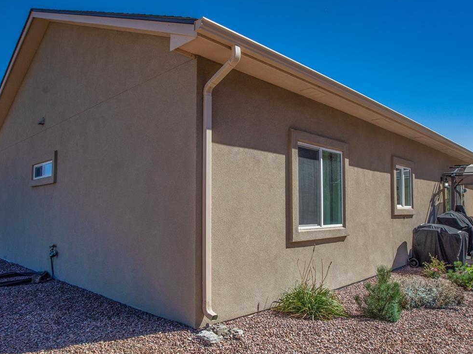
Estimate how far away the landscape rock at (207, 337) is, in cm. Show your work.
Endpoints: (198, 332), (219, 344)
True size ≈ 26.4 cm
Size in pixels = √((219 − 198)² + (344 − 332)²) = 24 px
Focal length ≈ 350 px
Depth = focal length × true size / size in pixels = 350 × 26.4 / 24 = 385.0 cm
